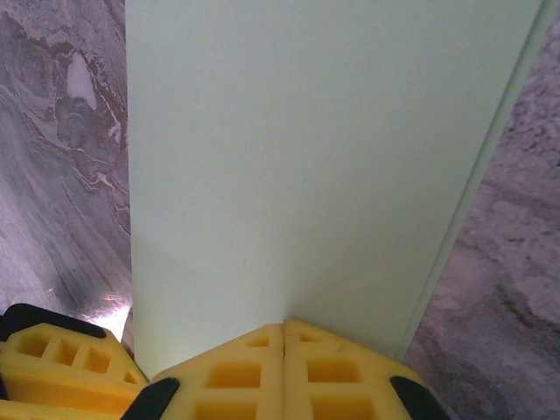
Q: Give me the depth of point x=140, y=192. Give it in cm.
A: 12.1cm
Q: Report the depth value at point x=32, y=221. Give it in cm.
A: 19.1cm
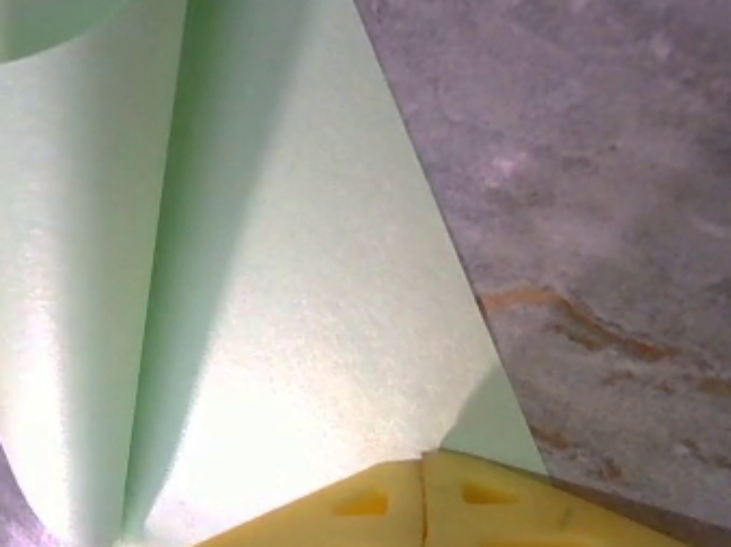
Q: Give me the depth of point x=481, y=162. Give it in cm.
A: 6.8cm
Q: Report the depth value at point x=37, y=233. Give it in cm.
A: 9.4cm
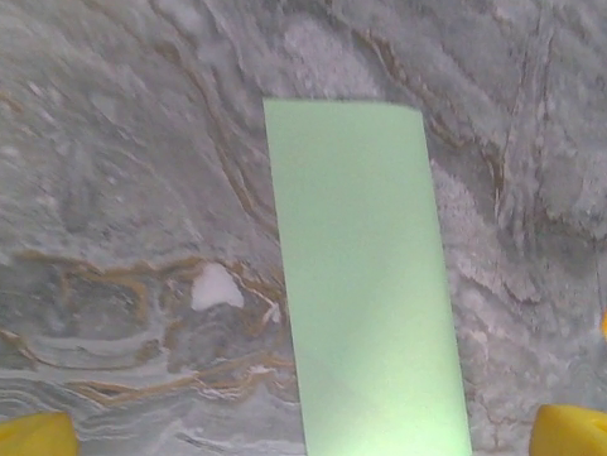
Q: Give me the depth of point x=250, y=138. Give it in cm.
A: 20.5cm
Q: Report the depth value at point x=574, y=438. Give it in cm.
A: 7.9cm
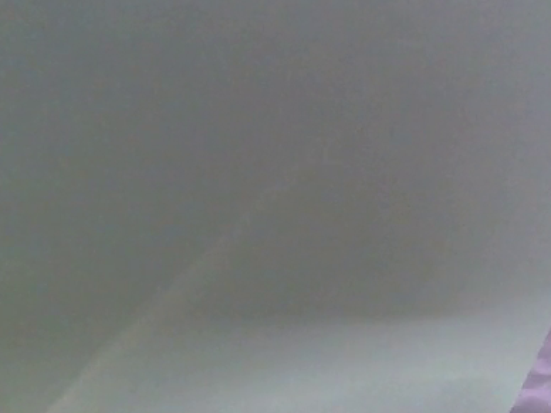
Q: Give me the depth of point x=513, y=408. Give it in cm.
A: 12.4cm
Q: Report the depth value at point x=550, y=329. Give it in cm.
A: 12.0cm
